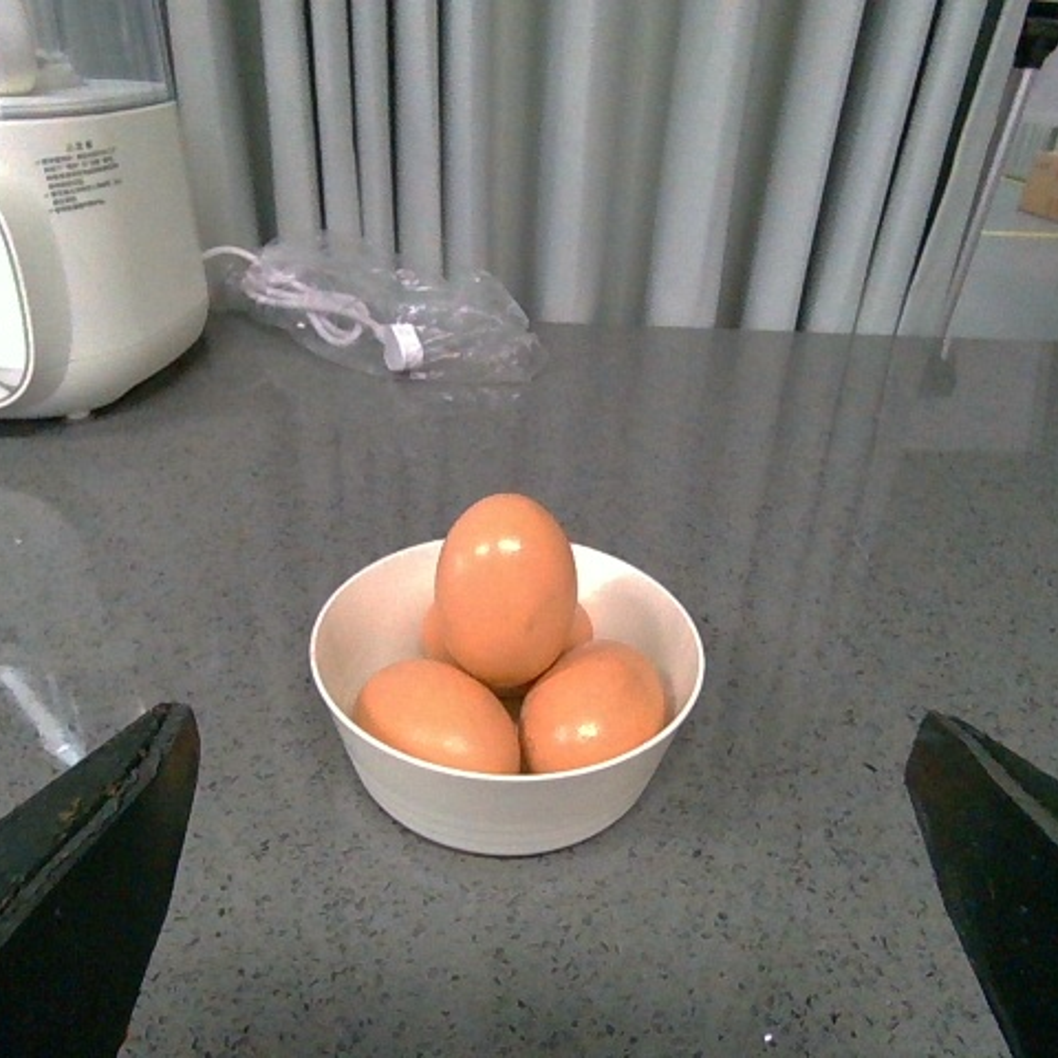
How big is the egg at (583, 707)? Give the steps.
True span ≈ 4.6 cm
Edge pixels: (521, 739), (655, 672)
Span in pixels = √((655 − 521)² + (739 − 672)²) = 150 px
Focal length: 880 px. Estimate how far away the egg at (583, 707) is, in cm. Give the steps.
Distance from the camera = focal length × true span ÷ span in pixels = 880 × 4.6 ÷ 150 = 27.0 cm
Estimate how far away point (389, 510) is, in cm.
43.5
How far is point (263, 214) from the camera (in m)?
0.70
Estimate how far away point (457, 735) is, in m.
0.24
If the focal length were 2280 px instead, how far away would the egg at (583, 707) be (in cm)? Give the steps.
Distance from the camera = focal length × true span ÷ span in pixels = 2280 × 4.6 ÷ 150 = 69.9 cm
